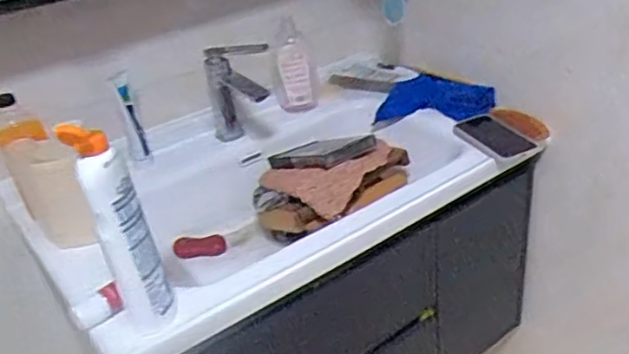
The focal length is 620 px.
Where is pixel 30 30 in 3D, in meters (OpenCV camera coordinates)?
(-0.407, -0.209, 0.961)

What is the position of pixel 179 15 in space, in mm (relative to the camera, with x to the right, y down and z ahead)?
(-232, -279, 1128)

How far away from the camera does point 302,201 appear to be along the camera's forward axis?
40.90 inches

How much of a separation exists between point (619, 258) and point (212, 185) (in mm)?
742

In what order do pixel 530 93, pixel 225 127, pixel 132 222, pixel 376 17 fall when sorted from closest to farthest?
pixel 132 222 → pixel 530 93 → pixel 225 127 → pixel 376 17

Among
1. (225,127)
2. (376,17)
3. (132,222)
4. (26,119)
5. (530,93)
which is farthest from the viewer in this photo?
(376,17)

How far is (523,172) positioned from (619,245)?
22.0 cm

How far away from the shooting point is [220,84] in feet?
3.769

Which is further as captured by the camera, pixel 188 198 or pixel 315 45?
pixel 315 45

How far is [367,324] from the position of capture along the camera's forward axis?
1040 mm

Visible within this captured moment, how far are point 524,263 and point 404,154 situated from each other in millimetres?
376

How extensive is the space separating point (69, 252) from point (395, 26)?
2.801 feet

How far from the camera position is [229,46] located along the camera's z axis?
115.4 centimetres

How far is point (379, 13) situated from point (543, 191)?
0.534 m

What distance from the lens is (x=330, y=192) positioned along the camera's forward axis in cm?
102.0

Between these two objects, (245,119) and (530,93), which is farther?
(245,119)

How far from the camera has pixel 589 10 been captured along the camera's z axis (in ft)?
3.054

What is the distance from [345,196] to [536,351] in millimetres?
666

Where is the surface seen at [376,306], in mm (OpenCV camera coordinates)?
(106, 222, 1034)

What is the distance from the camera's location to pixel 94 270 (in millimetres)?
959

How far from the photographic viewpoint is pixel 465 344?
1.270 metres

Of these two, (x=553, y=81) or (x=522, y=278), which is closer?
(x=553, y=81)

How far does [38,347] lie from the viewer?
1.273 meters
